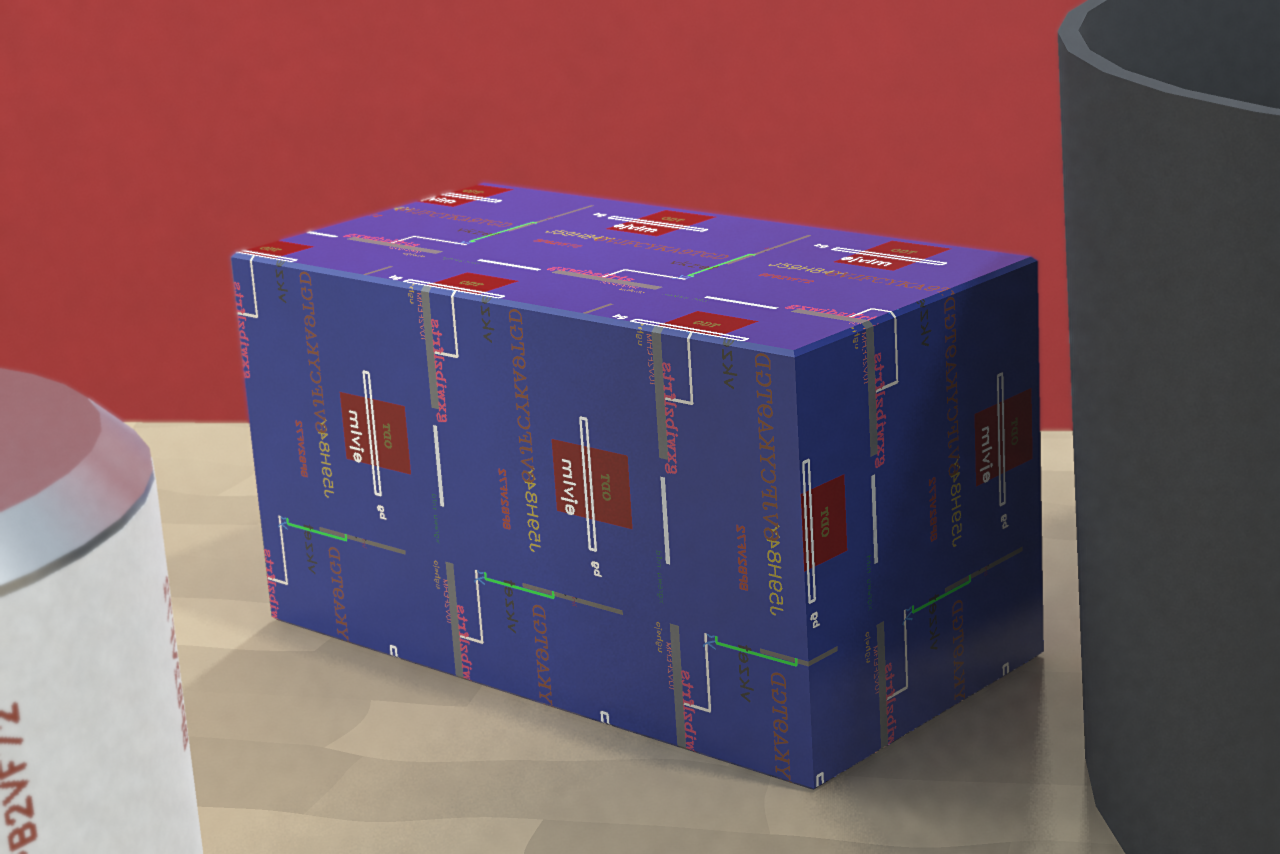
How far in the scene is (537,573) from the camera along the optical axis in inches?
16.62

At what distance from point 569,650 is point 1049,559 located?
109mm

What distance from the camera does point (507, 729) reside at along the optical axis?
42.3 cm

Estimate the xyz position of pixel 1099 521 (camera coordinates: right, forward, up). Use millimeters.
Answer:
(66, 360, -13)

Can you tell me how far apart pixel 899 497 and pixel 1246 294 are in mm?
98

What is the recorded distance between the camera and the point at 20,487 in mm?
209

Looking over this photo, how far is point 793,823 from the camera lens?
383 millimetres

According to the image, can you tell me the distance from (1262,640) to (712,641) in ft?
0.339

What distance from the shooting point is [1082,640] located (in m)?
0.389

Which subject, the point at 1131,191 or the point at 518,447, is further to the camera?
the point at 518,447

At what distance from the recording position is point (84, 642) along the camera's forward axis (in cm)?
20.7

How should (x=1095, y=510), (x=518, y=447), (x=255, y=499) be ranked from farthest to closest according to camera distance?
(x=255, y=499)
(x=518, y=447)
(x=1095, y=510)

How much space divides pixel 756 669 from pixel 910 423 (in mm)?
45

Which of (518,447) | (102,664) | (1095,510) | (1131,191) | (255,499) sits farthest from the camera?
(255,499)

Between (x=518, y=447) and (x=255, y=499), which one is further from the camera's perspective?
(x=255, y=499)

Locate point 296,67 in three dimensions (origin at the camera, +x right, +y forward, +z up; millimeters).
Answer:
(-382, 2807, 400)

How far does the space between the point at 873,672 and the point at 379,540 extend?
98 millimetres

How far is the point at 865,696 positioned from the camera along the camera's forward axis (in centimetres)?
39.9

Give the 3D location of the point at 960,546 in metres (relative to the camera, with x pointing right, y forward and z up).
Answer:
(0.052, 0.413, -0.020)

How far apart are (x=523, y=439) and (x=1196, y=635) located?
4.97 inches

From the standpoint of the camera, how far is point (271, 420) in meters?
0.460

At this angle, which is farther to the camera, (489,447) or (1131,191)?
(489,447)

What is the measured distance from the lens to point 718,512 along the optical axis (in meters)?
0.390
